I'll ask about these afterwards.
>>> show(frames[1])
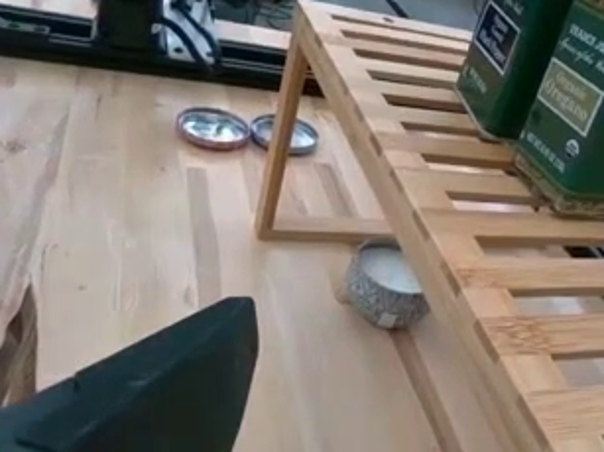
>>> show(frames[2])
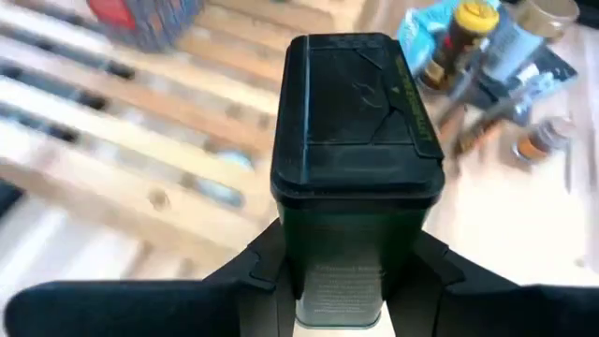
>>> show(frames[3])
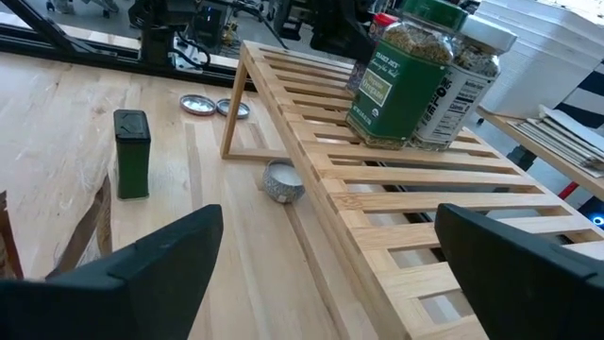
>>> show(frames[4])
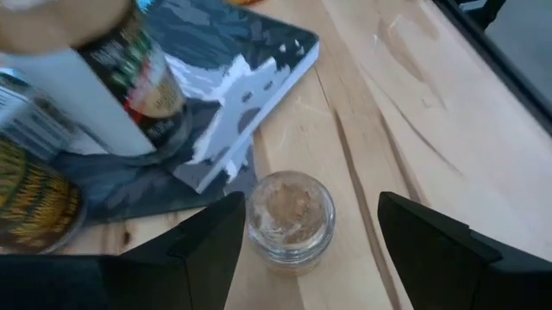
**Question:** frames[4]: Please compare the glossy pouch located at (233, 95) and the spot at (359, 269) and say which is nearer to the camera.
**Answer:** Looks like the spot at (359, 269).

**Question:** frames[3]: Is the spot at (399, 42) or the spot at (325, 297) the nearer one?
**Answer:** The spot at (399, 42), by the look of it.

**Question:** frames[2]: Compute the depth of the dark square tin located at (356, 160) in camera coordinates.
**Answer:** 6.0 cm or so.

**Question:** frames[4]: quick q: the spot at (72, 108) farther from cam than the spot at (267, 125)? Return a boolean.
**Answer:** false

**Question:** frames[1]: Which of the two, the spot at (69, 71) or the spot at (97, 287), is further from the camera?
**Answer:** The spot at (69, 71) is more distant.

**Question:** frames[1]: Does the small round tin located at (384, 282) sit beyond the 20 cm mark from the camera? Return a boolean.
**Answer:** true

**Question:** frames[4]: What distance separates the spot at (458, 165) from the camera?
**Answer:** 18.1 cm, roughly.

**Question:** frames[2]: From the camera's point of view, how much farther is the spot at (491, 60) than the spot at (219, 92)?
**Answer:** Roughly 21.3 cm farther from the camera.

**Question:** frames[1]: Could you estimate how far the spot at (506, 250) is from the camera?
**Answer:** The camera is 21.4 cm from the spot at (506, 250).

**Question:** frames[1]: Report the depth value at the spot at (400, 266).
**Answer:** 41.9 cm from the camera.

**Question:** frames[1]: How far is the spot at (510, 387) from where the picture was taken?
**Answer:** The spot at (510, 387) sits about 15.9 cm away.

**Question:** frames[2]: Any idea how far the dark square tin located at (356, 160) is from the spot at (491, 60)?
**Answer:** Just about 45.1 cm.

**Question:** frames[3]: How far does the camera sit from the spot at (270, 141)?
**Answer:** Close to 53.4 cm.

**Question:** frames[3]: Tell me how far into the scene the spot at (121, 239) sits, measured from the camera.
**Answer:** That's 29.9 cm.

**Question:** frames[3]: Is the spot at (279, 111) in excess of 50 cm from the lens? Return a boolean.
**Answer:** false

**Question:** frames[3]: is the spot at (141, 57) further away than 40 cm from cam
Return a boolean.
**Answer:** true

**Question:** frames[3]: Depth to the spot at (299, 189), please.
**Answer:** It's about 40.6 cm away.

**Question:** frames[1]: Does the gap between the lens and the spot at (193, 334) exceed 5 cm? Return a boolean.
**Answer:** true

